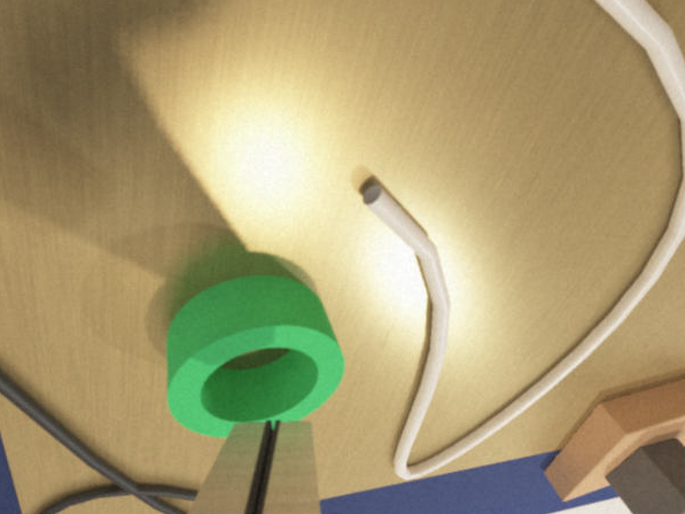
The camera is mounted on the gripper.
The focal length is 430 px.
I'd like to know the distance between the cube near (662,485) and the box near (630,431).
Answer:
About 0.046 metres
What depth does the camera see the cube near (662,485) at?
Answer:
About 0.257 metres
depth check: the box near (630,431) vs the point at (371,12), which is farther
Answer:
The box near (630,431)
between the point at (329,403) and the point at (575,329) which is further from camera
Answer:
The point at (575,329)
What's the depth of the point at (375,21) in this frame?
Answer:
About 0.087 metres
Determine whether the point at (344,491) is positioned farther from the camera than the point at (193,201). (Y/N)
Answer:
Y
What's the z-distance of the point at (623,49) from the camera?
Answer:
About 0.109 metres
